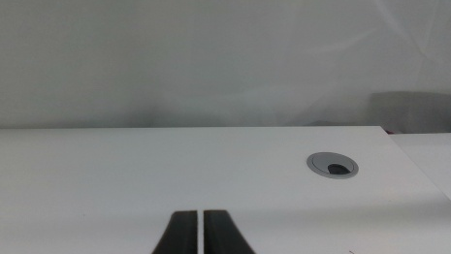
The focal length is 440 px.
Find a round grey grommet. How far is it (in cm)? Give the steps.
Location: (332, 165)
Edge pixels: (307, 161), (358, 169)
Apparent span = √((358 − 307)² + (169 − 161)²) = 52 px
Actual span ≈ 5.7 cm
Distance = focal length × actual span / apparent span = 440 × 5.7 / 52 = 48.2 cm
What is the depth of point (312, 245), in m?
0.39
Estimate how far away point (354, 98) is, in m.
0.65
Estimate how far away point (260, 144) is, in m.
0.56
